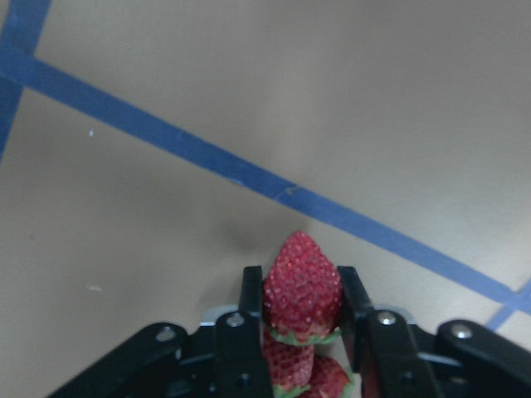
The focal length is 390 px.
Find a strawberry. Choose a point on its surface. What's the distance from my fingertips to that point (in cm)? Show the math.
Where the fingertips would meet: at (300, 291), depth ≈ 15.9 cm
Strawberry: at (303, 281), depth ≈ 13.4 cm
Ahead = object depth - fingertip depth = 13.4 - 15.9 = -2.5 cm
Right of the fingertips ≈ -0.1 cm
Down from the fingertips ≈ -1.0 cm
Distance = √(ahead² + right² + down²) = √((-2.5)² + (-0.1)² + (-1.0)²) = 2.7 cm
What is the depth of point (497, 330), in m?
0.206
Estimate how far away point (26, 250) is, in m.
0.148
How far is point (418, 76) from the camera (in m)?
0.137
